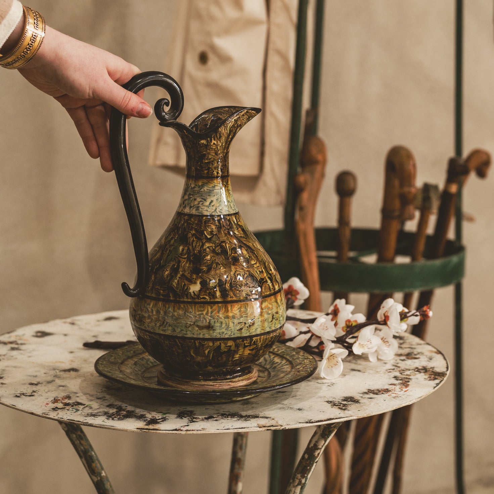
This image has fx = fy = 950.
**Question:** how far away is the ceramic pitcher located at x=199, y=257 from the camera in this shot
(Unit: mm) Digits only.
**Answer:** 1007

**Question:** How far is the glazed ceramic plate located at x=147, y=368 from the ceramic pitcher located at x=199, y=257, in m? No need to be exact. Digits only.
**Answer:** 0.18

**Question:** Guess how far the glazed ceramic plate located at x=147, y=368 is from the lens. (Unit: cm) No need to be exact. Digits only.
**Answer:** 111

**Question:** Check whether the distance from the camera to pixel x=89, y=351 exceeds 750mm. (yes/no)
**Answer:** Yes.

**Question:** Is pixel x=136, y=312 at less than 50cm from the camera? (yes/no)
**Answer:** No.

